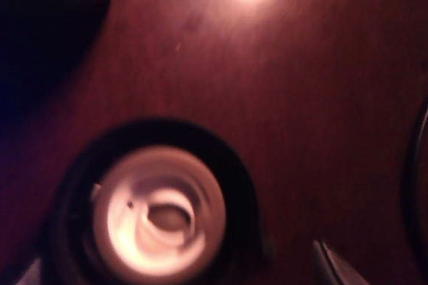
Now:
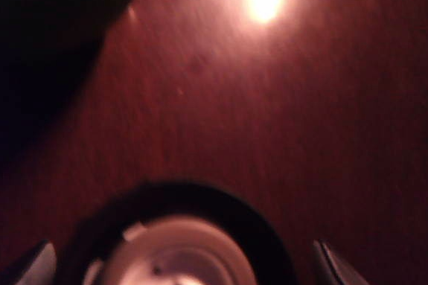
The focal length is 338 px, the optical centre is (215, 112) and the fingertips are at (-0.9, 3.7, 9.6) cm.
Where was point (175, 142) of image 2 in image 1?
[174, 91]
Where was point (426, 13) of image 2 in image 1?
out of view
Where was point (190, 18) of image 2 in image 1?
out of view
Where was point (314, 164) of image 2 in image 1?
[294, 110]
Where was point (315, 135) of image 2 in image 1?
[296, 85]
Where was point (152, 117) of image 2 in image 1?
[154, 70]
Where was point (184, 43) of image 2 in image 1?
[180, 6]
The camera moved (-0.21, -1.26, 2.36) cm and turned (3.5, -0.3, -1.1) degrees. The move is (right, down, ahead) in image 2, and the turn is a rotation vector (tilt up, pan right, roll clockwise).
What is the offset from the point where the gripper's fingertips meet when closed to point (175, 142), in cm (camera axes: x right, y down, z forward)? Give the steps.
Match in image 1: (174, 91)
Lens distortion: small
Without the rotation = (174, 91) rotated by (-3.5, 0.3, 1.1) degrees = (176, 111)
Parallax in y = 111 − 142 = -31 px
Pixels from centre = 111 − 112 = -1 px
Depth = (focal length × move down − pixels from centre × move ahead) / parallax = (338 × (-1.26) − (-1) × 2.36) / (-31) = (-425.88 − (-2.36)) / (-31) = -423.52 / (-31) = 13.7 cm
Right of the camera = (x − centre x) × depth / focal length = (175 − 215) × 13.7 / 338 = -1.6 cm
Down from the camera = (y − centre y) × depth / focal length = (142 − 112) × 13.7 / 338 = 1.2 cm
From the fingertips = (right, down, depth) − fingertips = (-1.6, 1.2, 13.7) − (-0.9, 3.7, 9.6) = (-0.7, -2.5, 4.1) cm
Between the fingers? no
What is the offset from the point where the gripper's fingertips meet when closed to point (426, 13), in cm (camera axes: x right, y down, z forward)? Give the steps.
Match in image 1: out of view, so can't triangulate
Depth by eye ≈ 19.1 cm
Right of the camera = (x − centre x) × depth / focal length = (426 − 215) × 19.1 / 338 = 11.9 cm
Down from the camera = (y − centre y) × depth / focal length = (13 − 112) × 19.1 / 338 = -5.6 cm
From the fingertips = (right, down, depth) − fingertips = (11.9, -5.6, 19.1) − (-0.9, 3.7, 9.6) = (12.8, -9.3, 9.5) cm
Between the fingers? no
